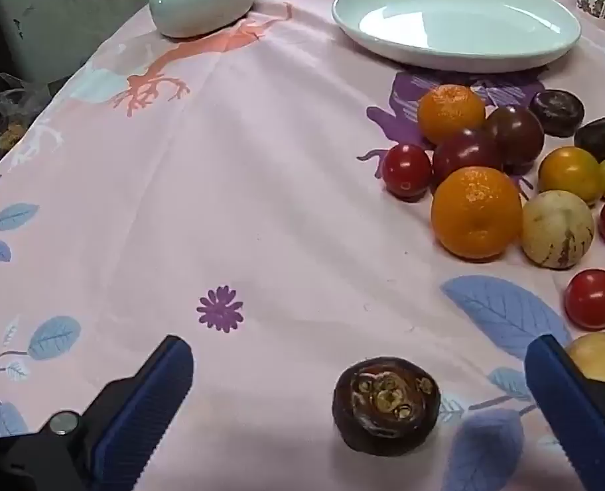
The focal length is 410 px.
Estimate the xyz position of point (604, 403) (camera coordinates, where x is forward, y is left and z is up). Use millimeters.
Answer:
(67, -65, -37)

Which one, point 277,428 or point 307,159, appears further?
point 307,159

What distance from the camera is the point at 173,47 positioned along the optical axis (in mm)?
433

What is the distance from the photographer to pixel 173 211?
0.838 feet

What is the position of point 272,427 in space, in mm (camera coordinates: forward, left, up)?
(164, 15, -79)

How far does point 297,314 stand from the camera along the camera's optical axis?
0.649ft

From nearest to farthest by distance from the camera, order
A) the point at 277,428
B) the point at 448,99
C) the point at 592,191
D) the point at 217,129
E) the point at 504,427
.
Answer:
the point at 504,427 < the point at 277,428 < the point at 592,191 < the point at 448,99 < the point at 217,129

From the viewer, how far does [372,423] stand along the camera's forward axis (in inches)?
5.47

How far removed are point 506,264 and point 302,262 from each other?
10.7 cm

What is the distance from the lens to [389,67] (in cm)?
31.6

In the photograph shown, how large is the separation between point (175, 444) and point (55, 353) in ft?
0.316

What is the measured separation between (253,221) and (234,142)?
8.1 centimetres

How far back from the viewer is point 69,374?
191mm

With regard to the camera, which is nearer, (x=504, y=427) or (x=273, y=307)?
(x=504, y=427)

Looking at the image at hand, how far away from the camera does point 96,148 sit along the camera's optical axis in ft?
1.035

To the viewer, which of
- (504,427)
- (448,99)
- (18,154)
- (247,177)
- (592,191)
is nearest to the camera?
(504,427)

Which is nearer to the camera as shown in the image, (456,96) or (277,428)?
(277,428)

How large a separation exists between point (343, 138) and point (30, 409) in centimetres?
26.6

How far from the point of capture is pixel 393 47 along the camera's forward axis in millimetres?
292

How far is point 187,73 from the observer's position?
37.3 centimetres

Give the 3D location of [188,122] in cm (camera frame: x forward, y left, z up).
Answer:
(31.5, 9.5, 9.9)

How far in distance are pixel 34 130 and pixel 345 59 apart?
329 mm

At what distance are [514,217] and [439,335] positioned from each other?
0.221 feet
